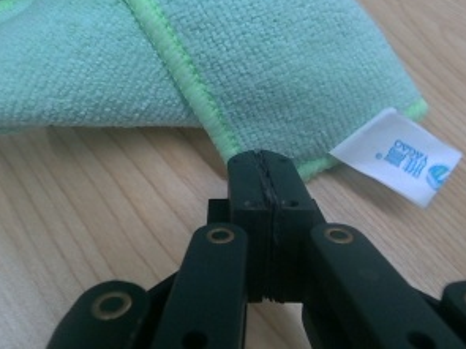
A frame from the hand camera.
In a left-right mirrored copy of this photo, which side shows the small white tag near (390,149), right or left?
left
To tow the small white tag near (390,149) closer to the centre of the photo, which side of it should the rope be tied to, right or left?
left
